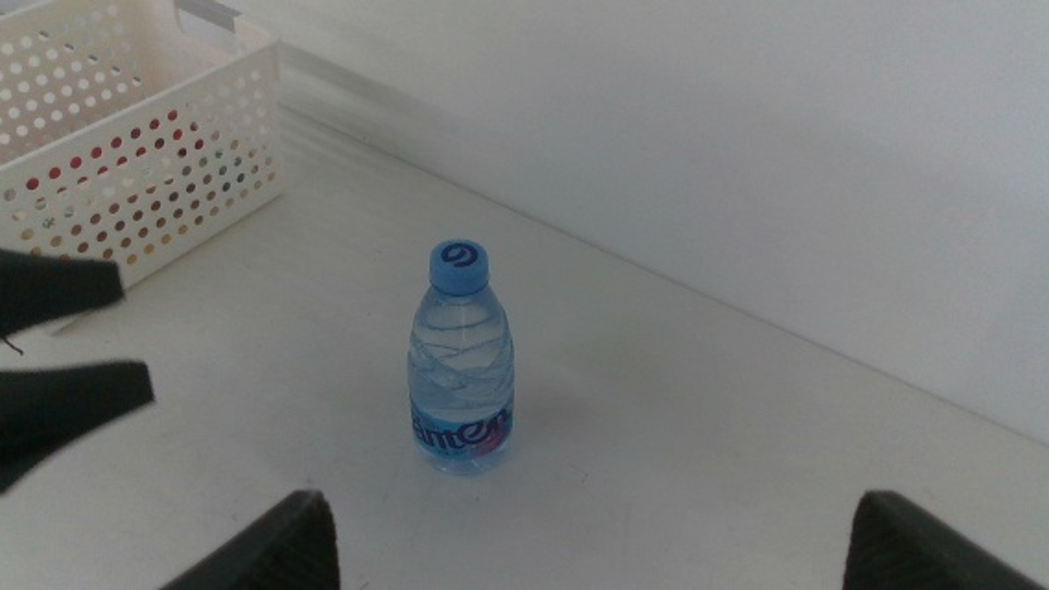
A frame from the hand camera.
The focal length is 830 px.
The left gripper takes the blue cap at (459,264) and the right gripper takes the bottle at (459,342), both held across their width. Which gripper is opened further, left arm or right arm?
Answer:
right arm
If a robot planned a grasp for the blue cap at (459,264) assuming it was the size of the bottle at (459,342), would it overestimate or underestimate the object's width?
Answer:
overestimate
